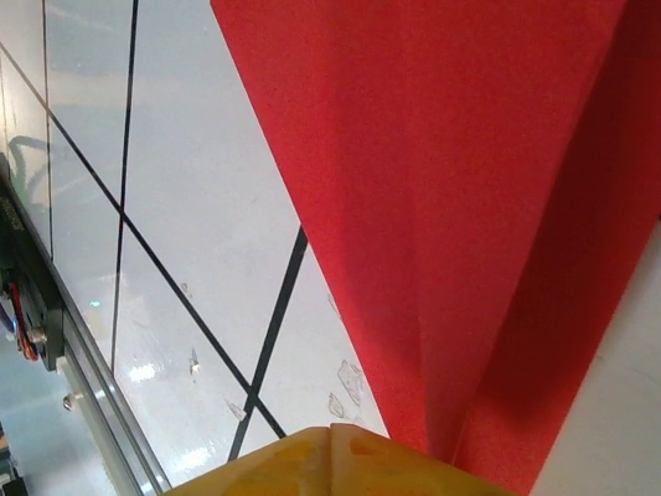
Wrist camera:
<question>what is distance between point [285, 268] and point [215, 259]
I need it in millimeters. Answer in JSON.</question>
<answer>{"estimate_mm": 34}</answer>
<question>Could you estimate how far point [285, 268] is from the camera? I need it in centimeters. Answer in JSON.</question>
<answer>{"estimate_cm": 11.9}</answer>
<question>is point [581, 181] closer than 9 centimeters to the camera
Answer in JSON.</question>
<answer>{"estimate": true}</answer>
